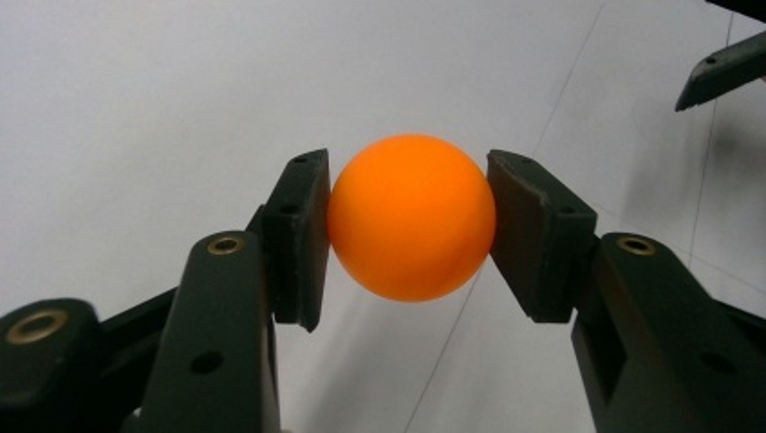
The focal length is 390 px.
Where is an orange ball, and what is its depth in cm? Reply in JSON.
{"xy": [411, 217], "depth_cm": 8.3}
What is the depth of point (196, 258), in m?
0.071
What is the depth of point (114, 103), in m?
0.194
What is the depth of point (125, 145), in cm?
18.4
